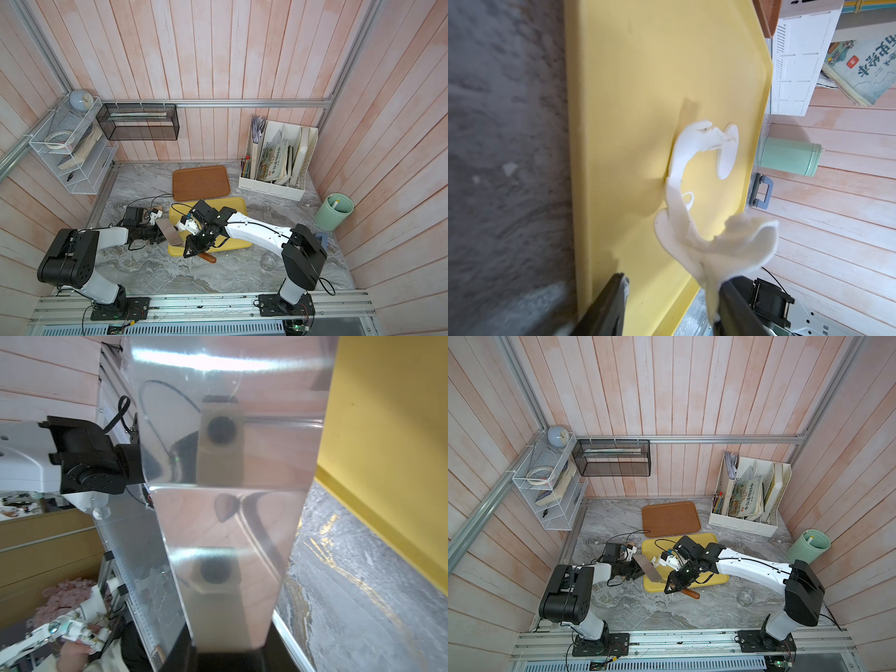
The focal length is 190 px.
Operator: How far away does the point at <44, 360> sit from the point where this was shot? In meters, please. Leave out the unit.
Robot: 0.418
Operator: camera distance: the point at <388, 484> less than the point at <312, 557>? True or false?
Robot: true
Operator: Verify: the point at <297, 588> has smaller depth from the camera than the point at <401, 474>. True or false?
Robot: false
